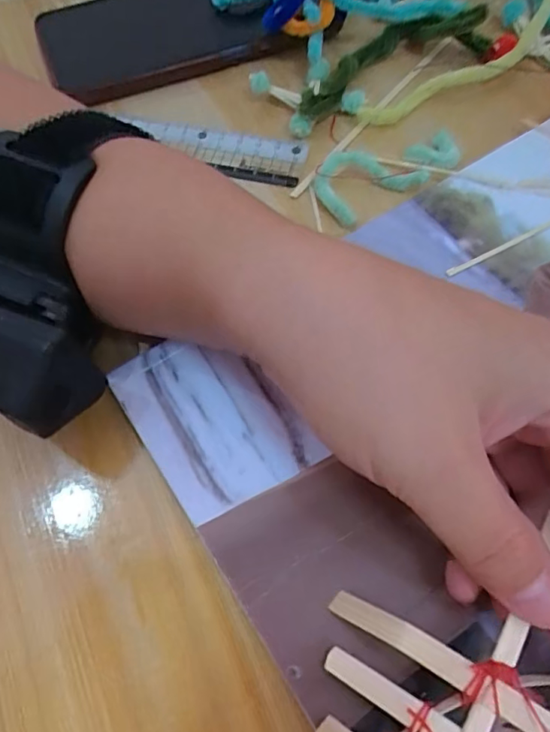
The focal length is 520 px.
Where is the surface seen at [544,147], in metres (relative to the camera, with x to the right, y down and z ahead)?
(0.130, -0.105, 0.249)

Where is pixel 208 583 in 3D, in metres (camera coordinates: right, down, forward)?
(-0.022, 0.072, 0.169)

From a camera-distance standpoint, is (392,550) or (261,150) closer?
(392,550)

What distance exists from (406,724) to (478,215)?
0.195 m

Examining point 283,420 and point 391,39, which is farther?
point 391,39

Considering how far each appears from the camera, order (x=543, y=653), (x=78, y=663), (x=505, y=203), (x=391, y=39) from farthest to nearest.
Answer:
(x=391, y=39) → (x=505, y=203) → (x=78, y=663) → (x=543, y=653)

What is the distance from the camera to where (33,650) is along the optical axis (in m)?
0.165

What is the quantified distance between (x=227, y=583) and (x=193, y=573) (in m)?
0.012

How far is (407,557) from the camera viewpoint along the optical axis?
0.169 m

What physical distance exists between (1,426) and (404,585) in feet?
0.506

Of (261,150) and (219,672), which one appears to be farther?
(261,150)

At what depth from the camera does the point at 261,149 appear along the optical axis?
0.260m

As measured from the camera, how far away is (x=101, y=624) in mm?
167

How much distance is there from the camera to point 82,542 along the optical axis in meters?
0.178

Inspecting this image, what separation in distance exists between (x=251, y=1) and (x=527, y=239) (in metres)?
0.210

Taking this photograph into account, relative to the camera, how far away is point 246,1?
29.8 cm

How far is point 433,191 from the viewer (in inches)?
9.34

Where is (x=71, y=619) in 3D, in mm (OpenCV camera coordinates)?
(-67, 83, 168)

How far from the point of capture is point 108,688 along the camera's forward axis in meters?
0.160

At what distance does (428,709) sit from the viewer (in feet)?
0.437

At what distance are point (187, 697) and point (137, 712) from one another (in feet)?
0.051

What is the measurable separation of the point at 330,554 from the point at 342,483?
0.078 feet

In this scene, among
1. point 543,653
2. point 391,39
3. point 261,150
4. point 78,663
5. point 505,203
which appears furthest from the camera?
point 391,39
